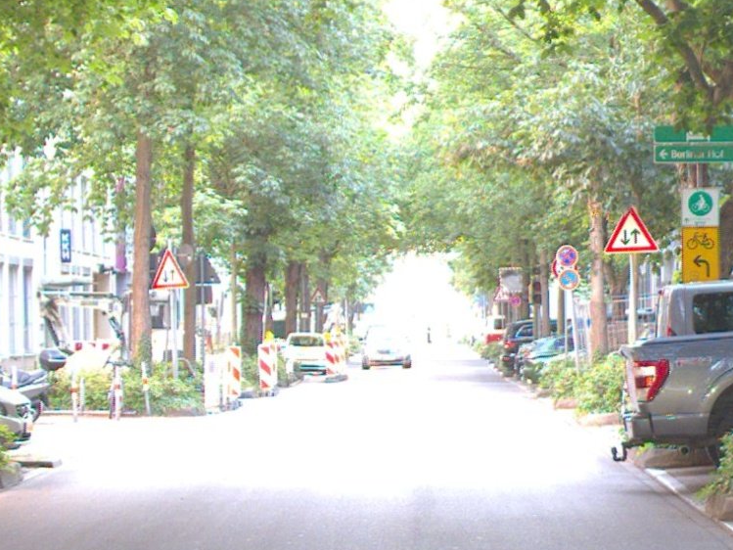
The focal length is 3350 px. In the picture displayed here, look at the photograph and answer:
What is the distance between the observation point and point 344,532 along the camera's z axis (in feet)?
82.8

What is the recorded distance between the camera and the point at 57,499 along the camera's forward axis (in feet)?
101

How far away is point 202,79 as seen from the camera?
5811 centimetres

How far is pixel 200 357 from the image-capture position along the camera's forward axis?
7364 cm

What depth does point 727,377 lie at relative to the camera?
31426 millimetres

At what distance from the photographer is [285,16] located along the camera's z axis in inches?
2365
